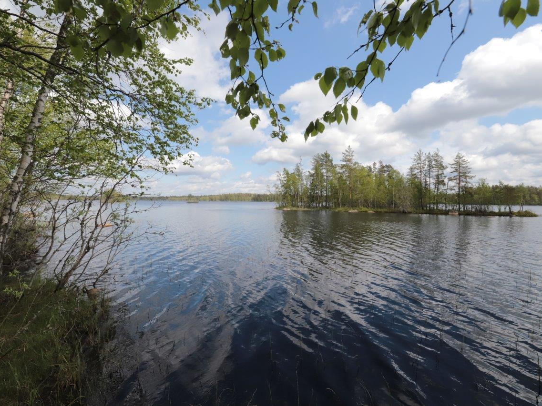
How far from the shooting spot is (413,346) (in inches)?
278

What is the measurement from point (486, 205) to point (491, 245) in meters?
62.5

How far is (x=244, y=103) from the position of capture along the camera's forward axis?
251 cm

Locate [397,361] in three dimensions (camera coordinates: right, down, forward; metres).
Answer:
(3.69, 4.59, 6.45)

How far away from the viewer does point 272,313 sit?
9.33m

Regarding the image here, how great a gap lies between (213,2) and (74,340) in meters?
9.54

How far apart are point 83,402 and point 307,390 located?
5.01 m

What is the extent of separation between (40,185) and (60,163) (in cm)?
138

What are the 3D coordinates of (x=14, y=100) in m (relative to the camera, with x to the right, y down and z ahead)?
(-5.57, -2.25, 5.22)

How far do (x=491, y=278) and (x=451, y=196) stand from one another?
78800mm

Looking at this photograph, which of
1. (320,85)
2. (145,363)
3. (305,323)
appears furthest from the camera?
(305,323)

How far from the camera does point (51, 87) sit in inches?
197

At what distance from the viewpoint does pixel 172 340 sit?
7623 millimetres

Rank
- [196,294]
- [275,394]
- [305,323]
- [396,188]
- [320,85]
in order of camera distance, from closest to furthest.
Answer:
[320,85], [275,394], [305,323], [196,294], [396,188]

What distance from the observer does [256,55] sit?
235cm

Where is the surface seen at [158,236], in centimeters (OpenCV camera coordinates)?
(-1311, 396, 2730)

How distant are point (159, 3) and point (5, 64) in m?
7.29

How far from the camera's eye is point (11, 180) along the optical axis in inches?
264

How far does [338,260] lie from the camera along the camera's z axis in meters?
17.2

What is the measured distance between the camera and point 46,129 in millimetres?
7738

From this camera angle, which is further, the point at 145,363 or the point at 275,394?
the point at 145,363

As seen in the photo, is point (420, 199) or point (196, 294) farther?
point (420, 199)

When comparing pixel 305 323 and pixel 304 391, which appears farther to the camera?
pixel 305 323
